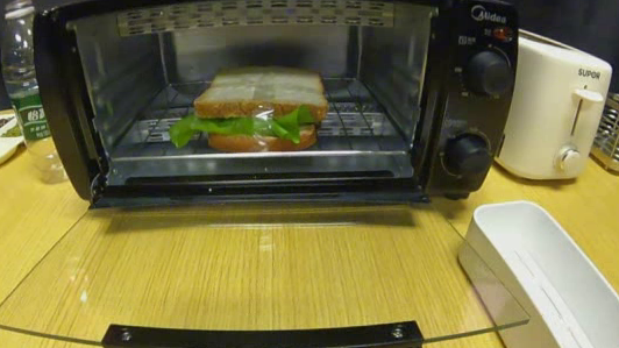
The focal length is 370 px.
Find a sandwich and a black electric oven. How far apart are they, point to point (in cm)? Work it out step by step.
Sandwich: pixel (263, 103), depth ≈ 26.5 cm
Black electric oven: pixel (403, 47), depth ≈ 26.9 cm
Gap across the image ≈ 12.9 cm
Depth gap = 26.9 − 26.5 = 0.4 cm
Straight-line distance = √(gap across the image² + depth gap²) = √(12.9² + 0.4²) = 12.9 cm
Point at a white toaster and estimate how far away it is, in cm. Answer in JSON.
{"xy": [563, 79], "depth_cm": 24.8}
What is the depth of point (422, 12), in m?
0.216
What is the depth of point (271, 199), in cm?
28.7
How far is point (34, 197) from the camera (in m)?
0.338
